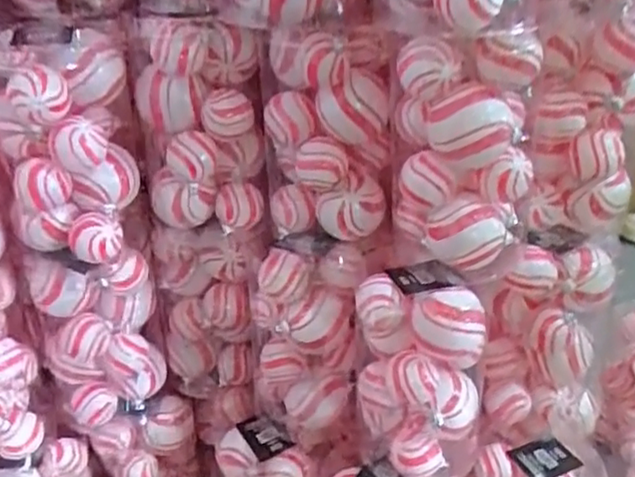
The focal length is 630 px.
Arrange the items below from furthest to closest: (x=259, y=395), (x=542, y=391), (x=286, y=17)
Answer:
(x=259, y=395)
(x=542, y=391)
(x=286, y=17)

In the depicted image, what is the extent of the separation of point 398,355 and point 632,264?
3.427 ft

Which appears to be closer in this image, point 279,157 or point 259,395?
point 279,157

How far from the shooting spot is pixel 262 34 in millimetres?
603

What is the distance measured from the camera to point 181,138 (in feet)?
2.063

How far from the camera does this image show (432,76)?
50.5cm

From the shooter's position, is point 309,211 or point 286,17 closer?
point 286,17

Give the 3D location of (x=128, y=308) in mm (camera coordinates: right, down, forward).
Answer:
(-202, 75, 675)

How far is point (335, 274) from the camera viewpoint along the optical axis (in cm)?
62.9

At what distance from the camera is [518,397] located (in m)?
0.677

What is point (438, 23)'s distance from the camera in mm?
502

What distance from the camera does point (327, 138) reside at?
58.3 centimetres

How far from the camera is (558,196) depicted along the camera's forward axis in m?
0.637

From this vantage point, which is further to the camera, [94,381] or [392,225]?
[94,381]

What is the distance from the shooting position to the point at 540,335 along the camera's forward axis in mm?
630

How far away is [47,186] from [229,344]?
0.305 m

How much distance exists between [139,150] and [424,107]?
336 mm

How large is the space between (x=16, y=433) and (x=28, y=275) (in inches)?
6.68

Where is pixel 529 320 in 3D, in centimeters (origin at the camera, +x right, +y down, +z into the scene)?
(21.9, 8.5, 65.7)

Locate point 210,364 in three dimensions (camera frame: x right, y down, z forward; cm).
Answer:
(-13.3, 15.6, 78.6)

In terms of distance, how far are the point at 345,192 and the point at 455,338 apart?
6.78 inches

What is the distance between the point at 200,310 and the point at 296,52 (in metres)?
0.358

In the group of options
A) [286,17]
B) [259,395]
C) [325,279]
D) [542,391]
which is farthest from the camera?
[259,395]
